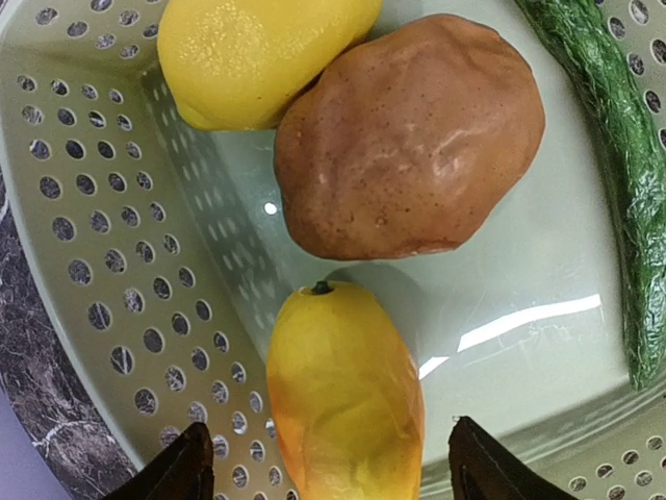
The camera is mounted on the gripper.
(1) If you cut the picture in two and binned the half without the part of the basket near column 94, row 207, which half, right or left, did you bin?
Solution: right
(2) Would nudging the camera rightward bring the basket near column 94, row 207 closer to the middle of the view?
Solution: no
